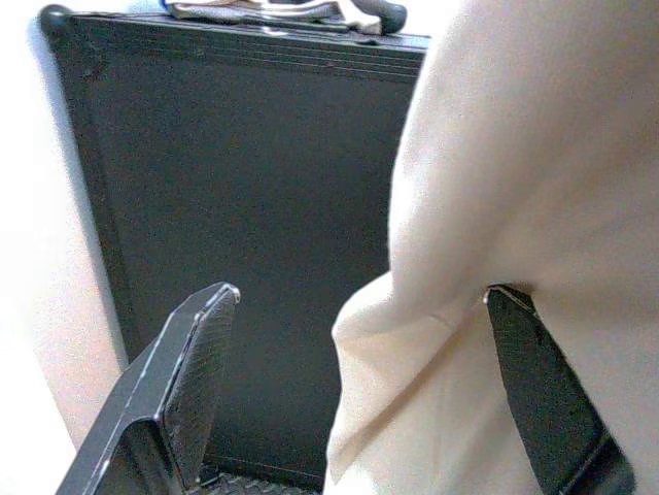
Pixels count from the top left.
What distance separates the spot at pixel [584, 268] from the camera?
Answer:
76 millimeters
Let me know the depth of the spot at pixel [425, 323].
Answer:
102 millimeters
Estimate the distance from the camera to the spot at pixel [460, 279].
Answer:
91 millimeters
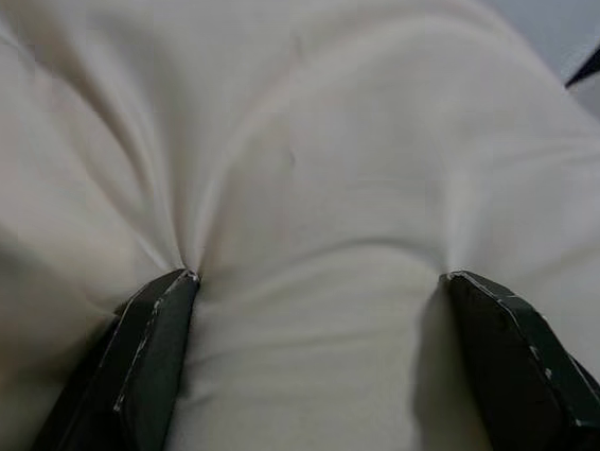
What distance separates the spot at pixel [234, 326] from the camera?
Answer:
96 millimeters
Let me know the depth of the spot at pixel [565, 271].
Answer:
114 millimeters
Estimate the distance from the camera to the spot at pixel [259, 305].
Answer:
98 millimeters
